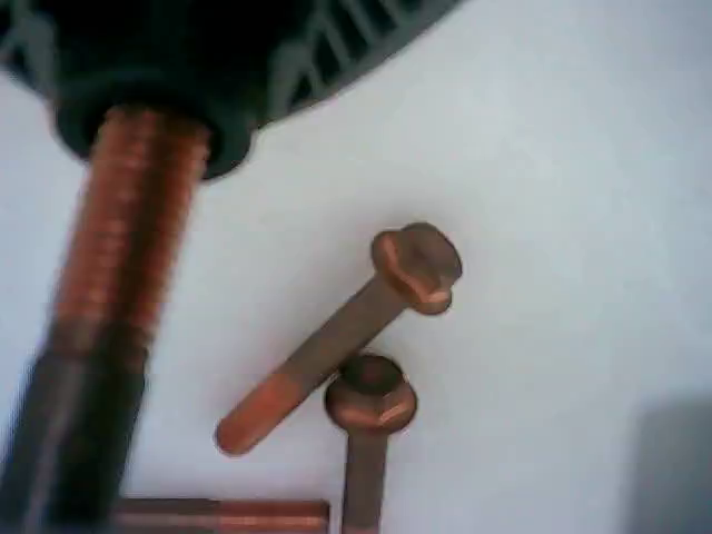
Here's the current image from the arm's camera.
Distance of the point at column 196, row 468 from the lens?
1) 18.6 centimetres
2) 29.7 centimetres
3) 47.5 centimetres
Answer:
1
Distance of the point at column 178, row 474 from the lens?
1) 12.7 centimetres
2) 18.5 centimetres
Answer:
2
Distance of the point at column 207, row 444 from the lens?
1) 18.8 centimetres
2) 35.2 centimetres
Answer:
1
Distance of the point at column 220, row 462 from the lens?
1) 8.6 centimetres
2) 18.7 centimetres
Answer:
2
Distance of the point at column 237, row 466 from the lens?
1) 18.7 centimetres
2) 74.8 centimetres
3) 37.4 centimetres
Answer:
1
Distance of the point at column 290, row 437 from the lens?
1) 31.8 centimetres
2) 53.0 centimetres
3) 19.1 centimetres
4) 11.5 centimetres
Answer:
3
